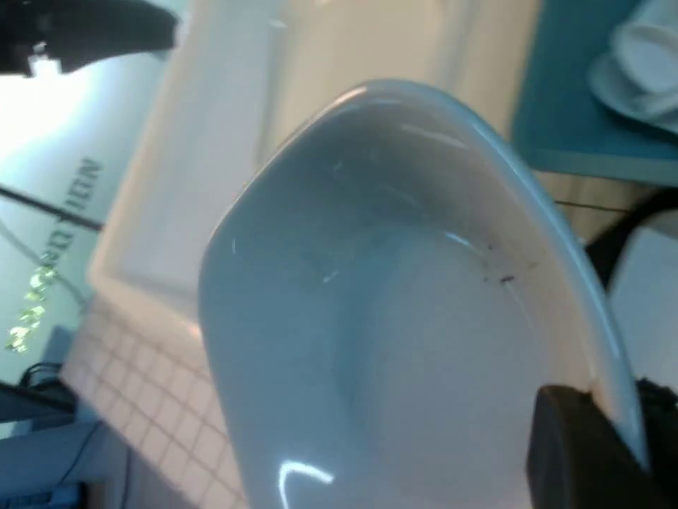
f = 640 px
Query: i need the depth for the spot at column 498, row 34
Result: 518 millimeters
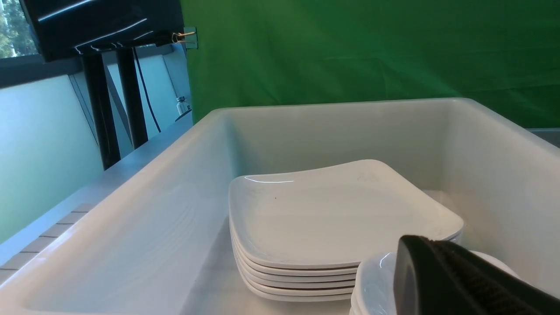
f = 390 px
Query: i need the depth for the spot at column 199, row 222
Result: 480 millimeters
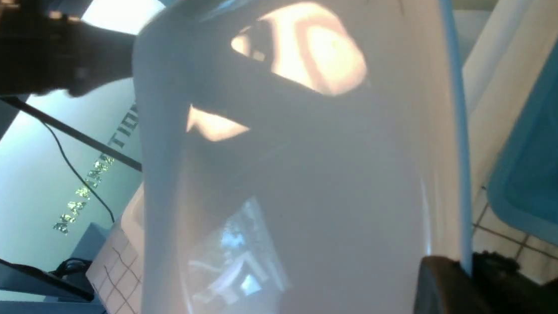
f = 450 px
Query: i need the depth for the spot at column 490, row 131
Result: 461 millimeters
